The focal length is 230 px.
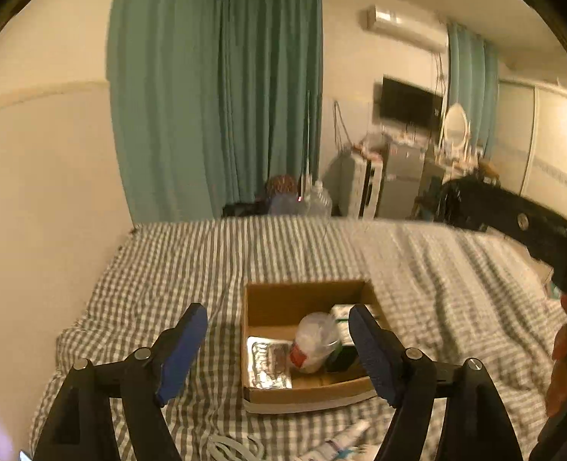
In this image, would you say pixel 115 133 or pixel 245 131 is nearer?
pixel 115 133

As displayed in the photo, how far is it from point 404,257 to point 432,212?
1099mm

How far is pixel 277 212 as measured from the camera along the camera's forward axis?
192.8 centimetres

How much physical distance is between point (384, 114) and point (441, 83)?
0.885 metres

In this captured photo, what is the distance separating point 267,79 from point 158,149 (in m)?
1.505

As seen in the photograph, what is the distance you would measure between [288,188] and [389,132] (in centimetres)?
118.5

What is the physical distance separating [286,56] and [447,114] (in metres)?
1.758

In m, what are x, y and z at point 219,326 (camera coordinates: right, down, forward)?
(-0.120, 0.179, 0.401)

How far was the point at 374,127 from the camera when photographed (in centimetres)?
203.2

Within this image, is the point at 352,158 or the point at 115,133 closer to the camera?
the point at 115,133

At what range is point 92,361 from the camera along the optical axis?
0.264m

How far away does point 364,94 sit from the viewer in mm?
1894

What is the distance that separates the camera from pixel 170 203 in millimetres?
1068

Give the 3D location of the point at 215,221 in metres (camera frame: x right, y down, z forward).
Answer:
(-0.217, -0.031, 0.731)

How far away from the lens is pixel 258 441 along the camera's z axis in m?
0.231

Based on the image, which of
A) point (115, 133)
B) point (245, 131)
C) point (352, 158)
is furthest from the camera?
point (245, 131)

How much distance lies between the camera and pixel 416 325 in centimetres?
41.1

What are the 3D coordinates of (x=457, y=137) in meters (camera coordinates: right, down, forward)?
(1.919, -1.064, 1.904)

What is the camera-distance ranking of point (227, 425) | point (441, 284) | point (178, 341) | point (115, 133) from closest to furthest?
point (178, 341) < point (227, 425) < point (441, 284) < point (115, 133)

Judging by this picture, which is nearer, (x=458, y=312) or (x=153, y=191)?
(x=458, y=312)

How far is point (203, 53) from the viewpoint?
4.208 feet

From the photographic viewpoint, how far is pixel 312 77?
1876 mm

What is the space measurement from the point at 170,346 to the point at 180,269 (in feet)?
1.651
